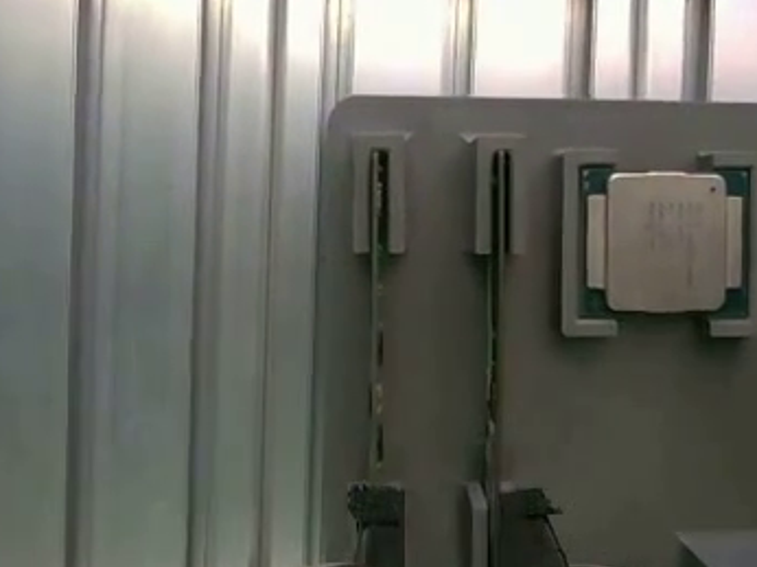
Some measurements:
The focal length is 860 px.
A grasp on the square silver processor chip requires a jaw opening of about 3.7 cm.
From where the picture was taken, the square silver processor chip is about 26.6 cm away.
